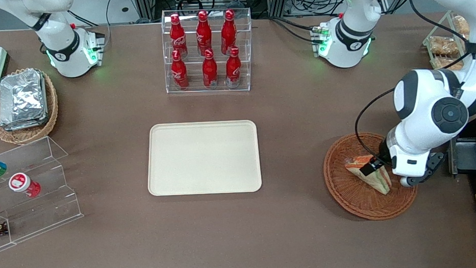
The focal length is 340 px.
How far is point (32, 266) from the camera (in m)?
1.032
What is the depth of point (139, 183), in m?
1.126
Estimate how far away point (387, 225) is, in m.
1.033
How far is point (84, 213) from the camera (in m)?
1.094
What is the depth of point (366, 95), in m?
1.212
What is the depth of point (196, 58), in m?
1.291
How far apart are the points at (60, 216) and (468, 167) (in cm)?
130.0
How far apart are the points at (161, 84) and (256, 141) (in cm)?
42.2
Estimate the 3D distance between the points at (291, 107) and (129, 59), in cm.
65.1
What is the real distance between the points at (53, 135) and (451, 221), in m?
1.348
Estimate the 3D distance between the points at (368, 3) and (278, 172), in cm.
57.7
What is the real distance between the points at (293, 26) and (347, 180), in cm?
66.1
